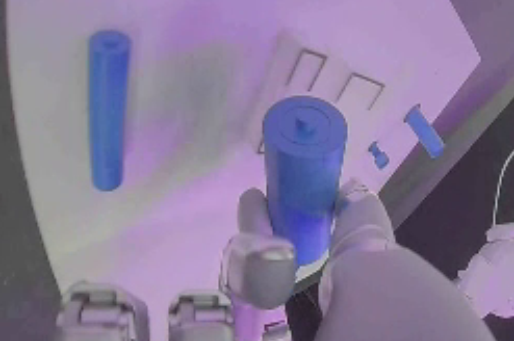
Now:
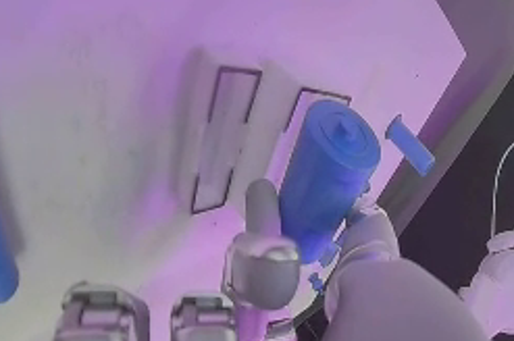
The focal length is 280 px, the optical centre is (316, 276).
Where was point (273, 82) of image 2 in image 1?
[334, 65]
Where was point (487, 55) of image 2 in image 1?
[502, 61]
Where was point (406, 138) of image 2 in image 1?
[422, 125]
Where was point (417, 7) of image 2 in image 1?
[442, 17]
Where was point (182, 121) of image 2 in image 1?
[263, 81]
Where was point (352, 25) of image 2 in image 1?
[391, 28]
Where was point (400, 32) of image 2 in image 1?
[426, 36]
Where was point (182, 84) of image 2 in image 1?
[269, 54]
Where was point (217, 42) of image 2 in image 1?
[298, 29]
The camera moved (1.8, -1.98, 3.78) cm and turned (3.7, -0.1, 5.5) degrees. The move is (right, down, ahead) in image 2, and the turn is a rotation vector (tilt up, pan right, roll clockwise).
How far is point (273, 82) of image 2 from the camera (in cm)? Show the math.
In image 1: (334, 65)
Lens distortion: too large to triangulate
Estimated depth ≈ 9.8 cm
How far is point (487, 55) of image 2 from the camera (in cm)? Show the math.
In image 1: (502, 61)
Lens distortion: too large to triangulate
Estimated depth ≈ 29.8 cm
